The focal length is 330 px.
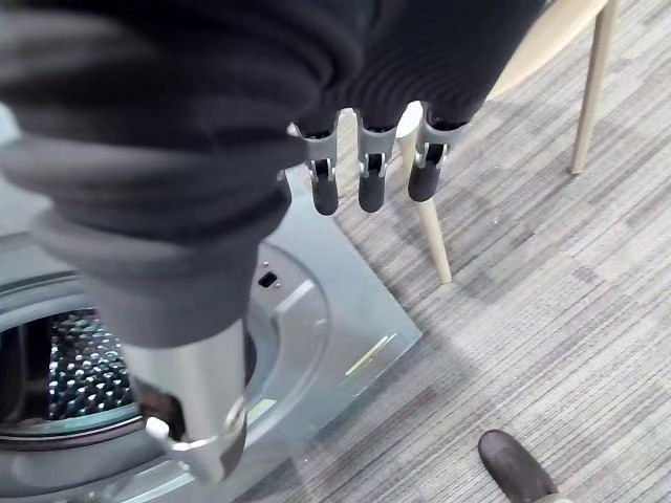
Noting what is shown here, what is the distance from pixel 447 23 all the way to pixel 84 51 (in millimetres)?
60

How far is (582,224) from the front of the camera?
0.60 m

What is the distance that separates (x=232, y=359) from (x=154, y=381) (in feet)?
0.06

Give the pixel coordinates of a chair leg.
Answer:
(429, 225)

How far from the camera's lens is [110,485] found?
1.444 feet

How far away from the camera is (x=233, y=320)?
0.07 metres

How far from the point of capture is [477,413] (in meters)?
0.54

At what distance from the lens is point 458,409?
0.55 meters

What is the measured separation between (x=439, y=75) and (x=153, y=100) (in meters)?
0.07

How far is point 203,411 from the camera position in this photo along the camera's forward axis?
7.7 cm

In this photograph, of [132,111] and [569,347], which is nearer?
[132,111]

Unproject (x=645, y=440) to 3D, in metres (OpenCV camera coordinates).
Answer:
(0.450, 0.239, 0.449)

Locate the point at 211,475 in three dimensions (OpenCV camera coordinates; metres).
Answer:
(-0.029, 0.056, 0.089)

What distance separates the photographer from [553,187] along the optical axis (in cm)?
64.6

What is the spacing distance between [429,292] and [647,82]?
0.63 metres

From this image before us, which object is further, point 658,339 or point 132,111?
point 658,339

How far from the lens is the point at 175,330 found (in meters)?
0.06

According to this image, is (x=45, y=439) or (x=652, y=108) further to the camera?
(x=652, y=108)
